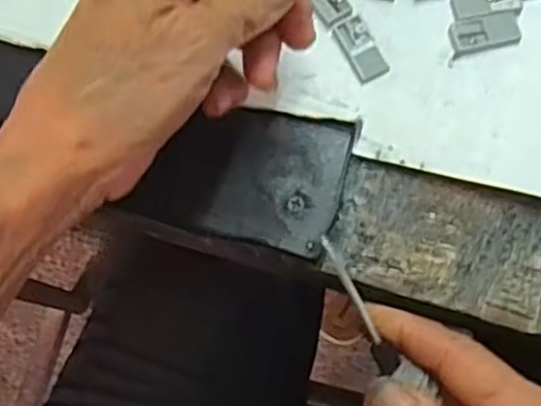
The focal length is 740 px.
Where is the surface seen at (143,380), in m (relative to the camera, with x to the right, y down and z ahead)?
(-0.060, 0.084, 0.353)

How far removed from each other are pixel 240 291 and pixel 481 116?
142 mm

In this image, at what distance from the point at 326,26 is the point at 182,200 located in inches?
3.88

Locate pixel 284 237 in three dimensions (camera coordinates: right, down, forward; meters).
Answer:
(0.005, 0.013, 0.288)

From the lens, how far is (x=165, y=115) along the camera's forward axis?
21.4cm

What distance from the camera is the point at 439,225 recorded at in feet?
0.988

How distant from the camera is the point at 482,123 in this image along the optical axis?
0.303 meters

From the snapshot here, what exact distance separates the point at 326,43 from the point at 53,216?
0.150 m

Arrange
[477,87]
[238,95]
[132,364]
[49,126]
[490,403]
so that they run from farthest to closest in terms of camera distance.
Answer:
[132,364] → [477,87] → [238,95] → [490,403] → [49,126]

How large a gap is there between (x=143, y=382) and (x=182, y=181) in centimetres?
11.5

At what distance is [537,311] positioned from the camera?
0.961 feet

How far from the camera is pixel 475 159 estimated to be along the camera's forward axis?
0.979 ft

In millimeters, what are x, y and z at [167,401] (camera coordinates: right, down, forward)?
(-49, 94, 351)

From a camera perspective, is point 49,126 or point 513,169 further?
point 513,169

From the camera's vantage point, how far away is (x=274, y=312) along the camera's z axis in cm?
37.5

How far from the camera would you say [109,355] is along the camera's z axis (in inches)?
14.07

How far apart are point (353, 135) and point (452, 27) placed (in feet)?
0.217

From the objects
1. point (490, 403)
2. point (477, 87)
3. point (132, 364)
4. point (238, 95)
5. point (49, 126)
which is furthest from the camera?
point (132, 364)

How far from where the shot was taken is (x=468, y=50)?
0.311 m

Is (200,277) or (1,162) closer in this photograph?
(1,162)

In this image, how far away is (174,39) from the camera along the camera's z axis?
0.212 meters

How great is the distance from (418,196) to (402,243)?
2.1 cm
